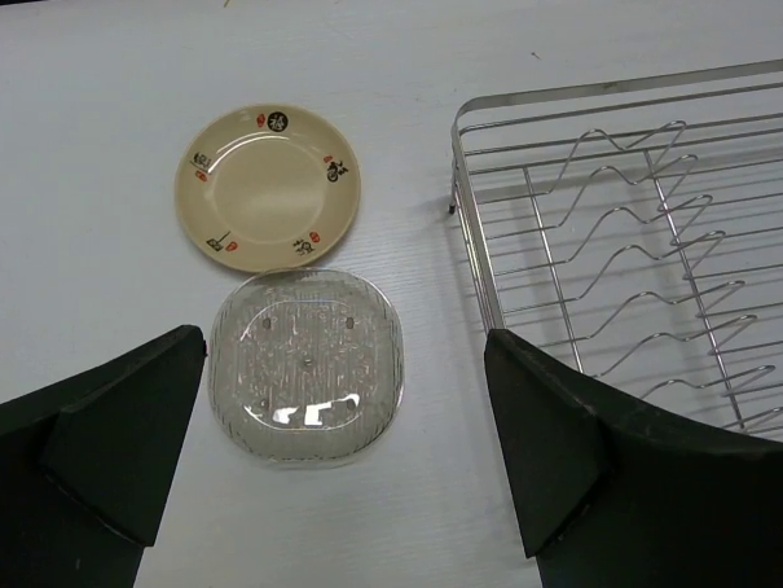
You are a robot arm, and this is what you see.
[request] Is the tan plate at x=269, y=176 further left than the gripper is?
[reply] yes
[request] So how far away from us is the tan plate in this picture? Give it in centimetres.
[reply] roughly 43.5 centimeters
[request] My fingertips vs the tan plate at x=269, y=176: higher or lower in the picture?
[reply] lower
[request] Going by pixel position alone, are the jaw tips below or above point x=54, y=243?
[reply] below
